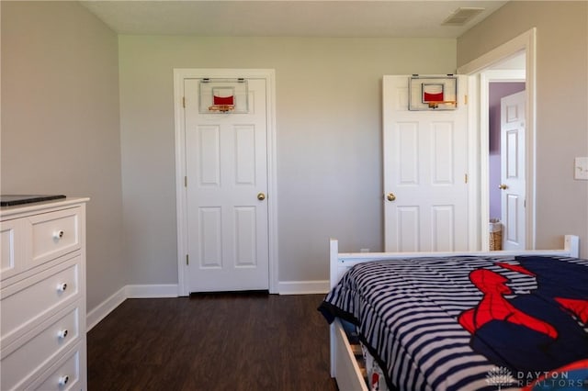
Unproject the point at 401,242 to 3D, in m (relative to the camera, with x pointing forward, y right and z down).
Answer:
(3.02, 0.97, 0.43)

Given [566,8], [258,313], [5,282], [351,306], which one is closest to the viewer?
[5,282]

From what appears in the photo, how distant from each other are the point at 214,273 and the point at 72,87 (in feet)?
6.10

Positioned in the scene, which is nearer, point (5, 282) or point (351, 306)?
point (5, 282)

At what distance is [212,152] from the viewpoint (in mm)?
3062

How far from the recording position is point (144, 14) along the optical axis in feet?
8.48

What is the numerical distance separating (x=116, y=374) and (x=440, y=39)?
12.0 feet

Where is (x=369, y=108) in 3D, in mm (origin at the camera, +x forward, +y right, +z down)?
(3139, 709, -812)

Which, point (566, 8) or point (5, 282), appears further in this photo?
point (566, 8)

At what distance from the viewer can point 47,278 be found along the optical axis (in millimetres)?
1337

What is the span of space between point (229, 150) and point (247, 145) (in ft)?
0.57

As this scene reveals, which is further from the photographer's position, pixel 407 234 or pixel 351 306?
pixel 407 234

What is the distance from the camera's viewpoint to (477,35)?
2.82 metres

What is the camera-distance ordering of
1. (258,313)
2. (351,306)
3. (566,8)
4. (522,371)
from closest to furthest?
(522,371)
(351,306)
(566,8)
(258,313)

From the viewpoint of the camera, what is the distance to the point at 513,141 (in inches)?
143

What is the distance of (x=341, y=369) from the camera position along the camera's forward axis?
1634 millimetres

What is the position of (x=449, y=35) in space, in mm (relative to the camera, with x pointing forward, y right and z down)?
(3055, 1418, -1460)

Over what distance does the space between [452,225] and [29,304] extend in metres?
3.01

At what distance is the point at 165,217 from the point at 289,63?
1.81 metres

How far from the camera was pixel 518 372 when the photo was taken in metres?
0.74

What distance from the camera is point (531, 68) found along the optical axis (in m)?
2.18

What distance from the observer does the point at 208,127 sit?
305cm

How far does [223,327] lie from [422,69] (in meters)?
2.84
